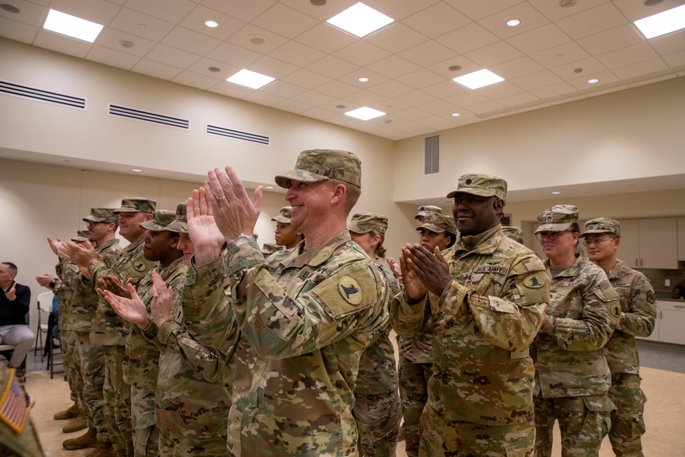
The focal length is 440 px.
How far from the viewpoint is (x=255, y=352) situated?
1234mm

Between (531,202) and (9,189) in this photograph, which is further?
(531,202)

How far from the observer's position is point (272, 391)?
4.47ft

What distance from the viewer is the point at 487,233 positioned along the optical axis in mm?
2152

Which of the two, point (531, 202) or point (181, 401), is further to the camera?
point (531, 202)

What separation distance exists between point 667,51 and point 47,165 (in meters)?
9.02

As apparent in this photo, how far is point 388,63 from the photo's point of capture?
6.44 m

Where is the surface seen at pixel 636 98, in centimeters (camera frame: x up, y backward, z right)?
(204, -694, 460)

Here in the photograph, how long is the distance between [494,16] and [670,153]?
3.64 m

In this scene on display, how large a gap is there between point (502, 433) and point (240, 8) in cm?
501

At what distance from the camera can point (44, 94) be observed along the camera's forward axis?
20.0 ft

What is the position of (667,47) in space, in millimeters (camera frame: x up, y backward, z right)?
(2323, -5691, 4175)

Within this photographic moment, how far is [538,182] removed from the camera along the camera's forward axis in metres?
8.00

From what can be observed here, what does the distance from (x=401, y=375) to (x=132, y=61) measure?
5.97 meters

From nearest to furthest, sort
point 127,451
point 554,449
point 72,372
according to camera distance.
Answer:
point 127,451 → point 554,449 → point 72,372

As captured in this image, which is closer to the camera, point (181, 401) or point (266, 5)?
point (181, 401)

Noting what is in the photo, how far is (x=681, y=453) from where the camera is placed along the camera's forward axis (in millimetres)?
3523

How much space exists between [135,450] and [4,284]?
4.53m

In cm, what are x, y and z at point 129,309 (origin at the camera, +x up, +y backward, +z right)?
(-41, -225, -108)

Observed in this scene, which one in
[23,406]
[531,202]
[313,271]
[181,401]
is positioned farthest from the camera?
[531,202]

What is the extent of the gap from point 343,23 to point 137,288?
4001 millimetres

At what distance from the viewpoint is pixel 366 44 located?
232 inches

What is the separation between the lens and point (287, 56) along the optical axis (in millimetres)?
6312
